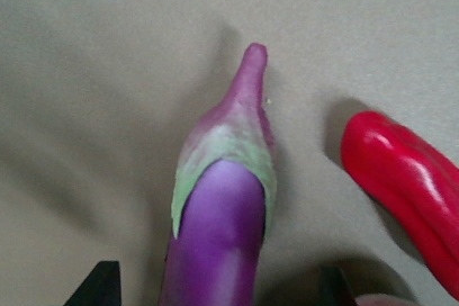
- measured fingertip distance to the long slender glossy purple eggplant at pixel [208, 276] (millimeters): 15
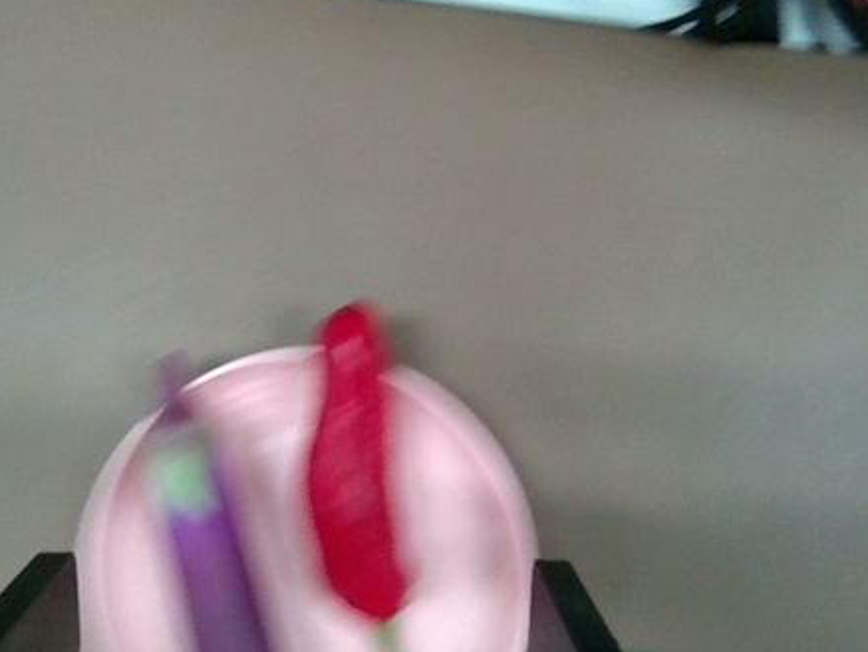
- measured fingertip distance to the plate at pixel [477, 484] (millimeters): 198
